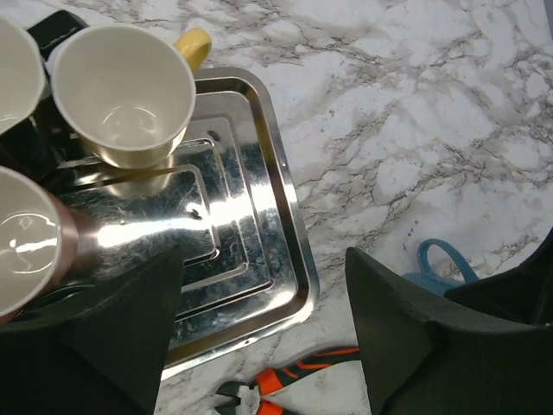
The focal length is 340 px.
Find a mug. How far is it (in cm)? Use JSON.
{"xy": [123, 86], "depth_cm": 24.9}
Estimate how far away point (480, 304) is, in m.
0.279
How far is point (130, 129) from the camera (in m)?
0.297
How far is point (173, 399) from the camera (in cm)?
29.1
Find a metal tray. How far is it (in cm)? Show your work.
Location: (219, 199)
Edges: (96, 260), (291, 180)
Apparent size = sqrt((291 - 96)^2 + (260 - 180)^2) = 211 px
Physical size ≈ 18.9 cm
Distance from the camera = focal length * physical size / apparent size = 340 * 18.9 / 211 = 30.5 cm
